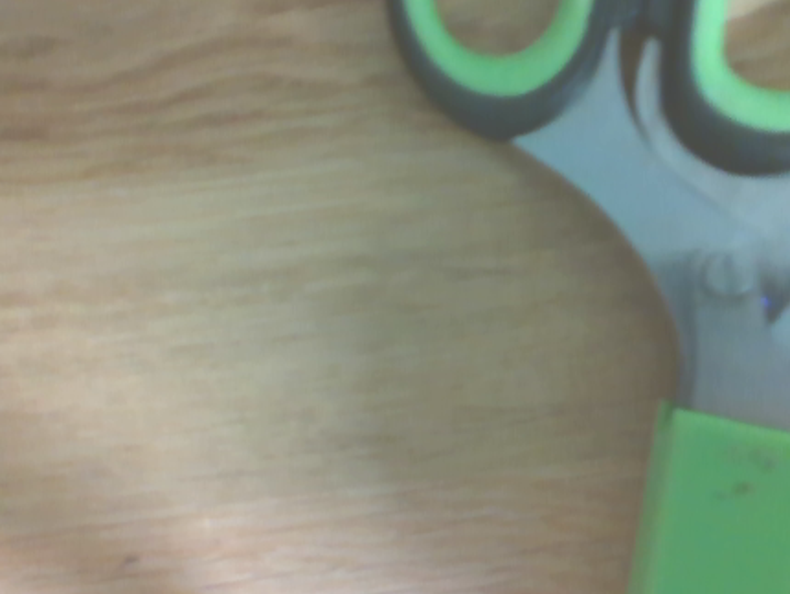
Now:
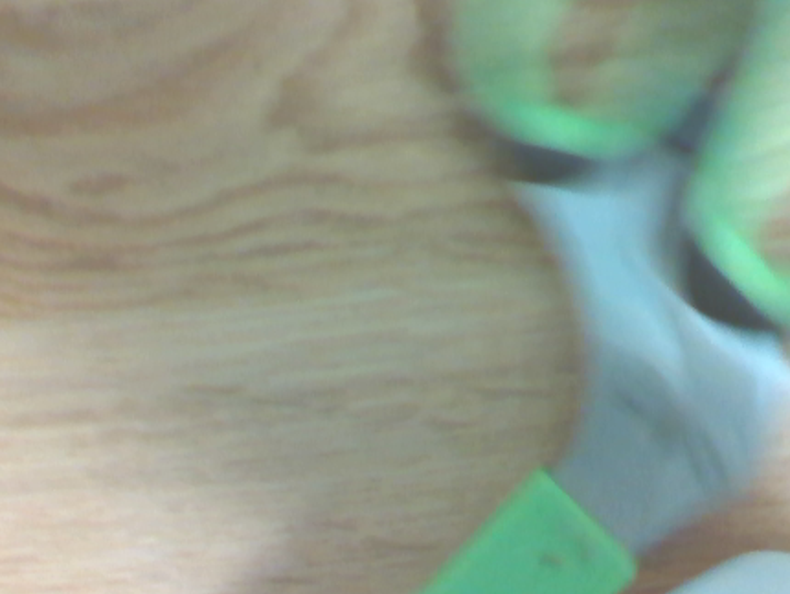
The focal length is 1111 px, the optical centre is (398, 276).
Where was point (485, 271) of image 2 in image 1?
[449, 140]
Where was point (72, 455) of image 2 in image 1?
[3, 342]
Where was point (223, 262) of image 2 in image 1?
[164, 132]
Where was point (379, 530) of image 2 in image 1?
[336, 419]
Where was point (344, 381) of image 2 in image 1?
[298, 261]
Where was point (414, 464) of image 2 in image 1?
[373, 348]
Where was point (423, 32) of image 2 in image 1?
out of view
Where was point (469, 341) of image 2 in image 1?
[432, 216]
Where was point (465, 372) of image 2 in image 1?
[428, 249]
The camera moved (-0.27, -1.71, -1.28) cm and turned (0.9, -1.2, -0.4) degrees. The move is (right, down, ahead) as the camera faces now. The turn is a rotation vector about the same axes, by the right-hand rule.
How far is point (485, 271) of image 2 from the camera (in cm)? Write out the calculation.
Same point in image 1: (449, 140)
Lens distortion: small
With the camera's turn undone = (449, 140) rotated by (-0.9, 1.2, 0.4) degrees = (473, 158)
Shift in y = 158 - 271 = -113 px
Pixels from centre = 158 - 276 = -118 px
Depth = (focal length * move down - pixels from centre * move ahead) / shift = (1111 * (-1.71) - (-118) * (-1.28)) / (-113) = (-1899.81 - 151.04) / (-113) = -2050.85 / (-113) = 18.1 cm
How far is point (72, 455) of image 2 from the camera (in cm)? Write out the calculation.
Same point in image 1: (3, 342)
Lens distortion: small
With the camera's turn undone = (3, 342) rotated by (-0.9, 1.2, 0.4) degrees = (28, 356)
Shift in y = 356 - 455 = -99 px
Pixels from centre = 356 - 276 = 80 px
Depth = (focal length * move down - pixels from centre * move ahead) / shift = (1111 * (-1.71) - 80 * (-1.28)) / (-99) = (-1899.81 - (-102.4)) / (-99) = -1797.41 / (-99) = 18.2 cm
